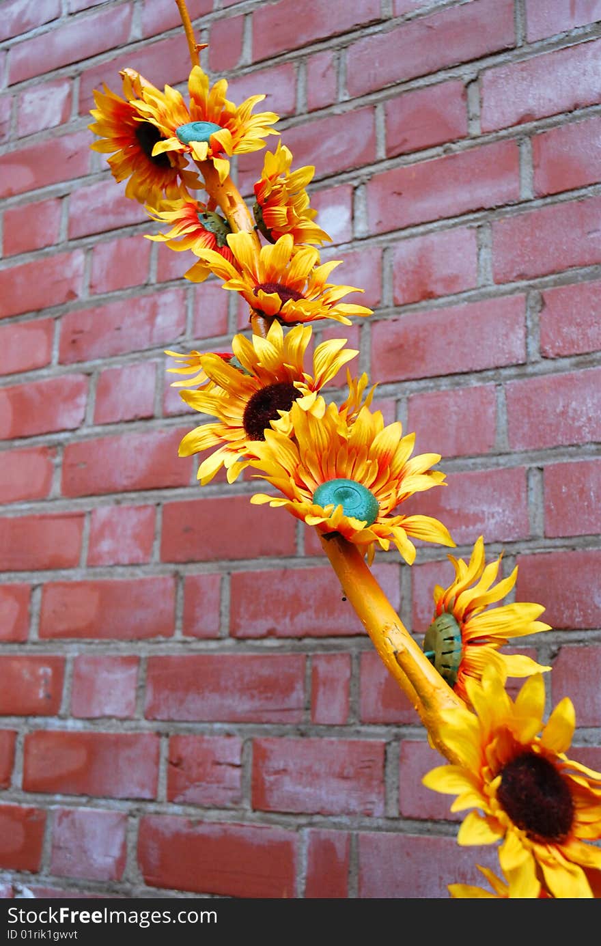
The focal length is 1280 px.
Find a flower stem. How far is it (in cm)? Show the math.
Position in the image: (392, 638)
Opposite edges: (329, 535), (453, 761)
Span in pixels = √((453 − 329)² + (761 − 535)²) = 258 px
Actual span ≈ 23.4 cm
Distance = focal length × actual span ÷ span in pixels = 1280 × 23.4 ÷ 258 = 116.1 cm
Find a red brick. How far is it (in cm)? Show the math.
Position in the image: (298, 604)
Opposite edges: (232, 607), (399, 596)
Span in pixels = √((399 − 232)² + (607 − 596)²) = 167 px
Actual span ≈ 24.4 cm
Distance = focal length × actual span ÷ span in pixels = 1280 × 24.4 ÷ 167 = 187.0 cm
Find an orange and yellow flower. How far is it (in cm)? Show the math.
Position in the image: (351, 478)
Opposite edges: (266, 438), (453, 542)
Span in pixels = √((453 − 266)² + (542 − 438)²) = 214 px
Actual span ≈ 20.2 cm
Distance = focal length × actual span ÷ span in pixels = 1280 × 20.2 ÷ 214 = 120.8 cm
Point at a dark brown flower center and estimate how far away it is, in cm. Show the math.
Position in the image: (537, 798)
Opposite edges: (514, 759), (561, 841)
Span in pixels = √((561 − 514)² + (841 − 759)²) = 95 px
Actual span ≈ 7.7 cm
Distance = focal length × actual span ÷ span in pixels = 1280 × 7.7 ÷ 95 = 103.7 cm
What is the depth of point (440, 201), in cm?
190.9
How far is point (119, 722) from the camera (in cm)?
195.4
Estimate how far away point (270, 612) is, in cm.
188.1
